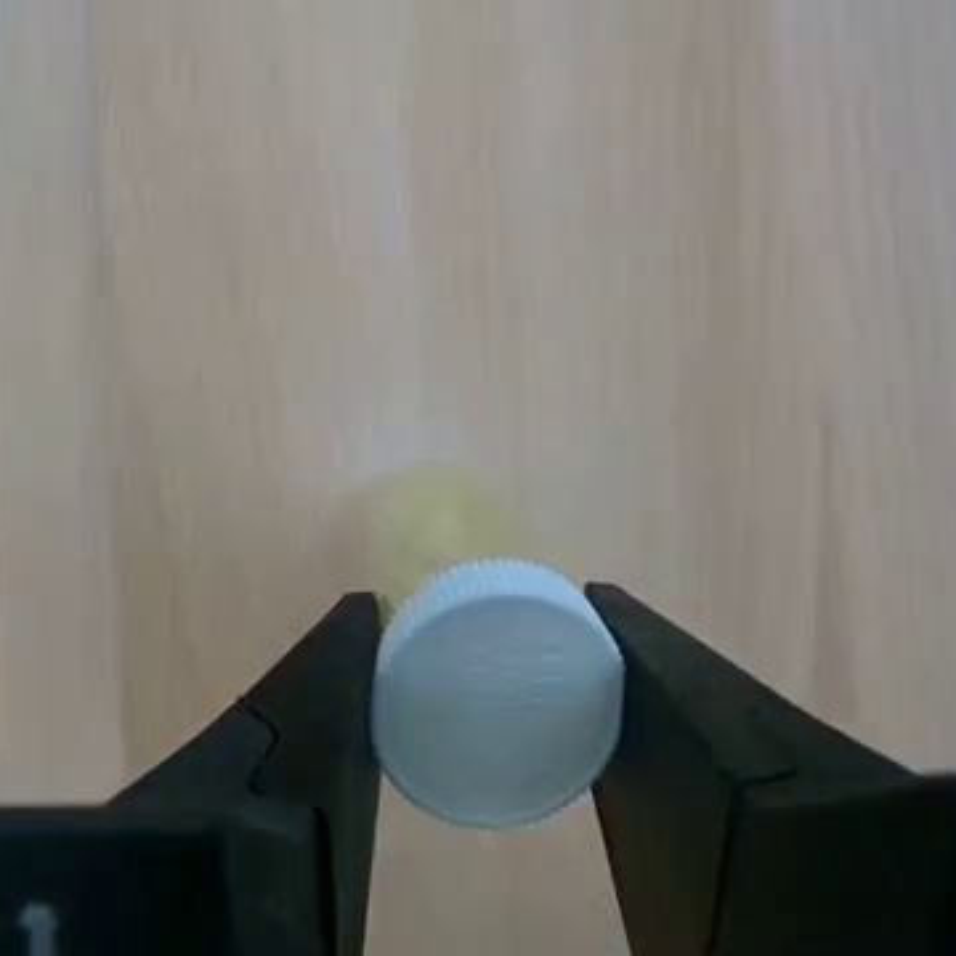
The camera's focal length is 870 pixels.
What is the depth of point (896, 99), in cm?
19.6
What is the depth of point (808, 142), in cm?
19.2
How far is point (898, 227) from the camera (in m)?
0.193
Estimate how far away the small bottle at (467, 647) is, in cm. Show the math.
Real size ~ 2.3 cm
Edge pixels: (381, 650), (614, 643)
Size in pixels = sqrt((614 - 381)**2 + (650 - 643)**2) = 233 px
Depth = focal length * real size / size in pixels = 870 * 2.3 / 233 = 8.6 cm
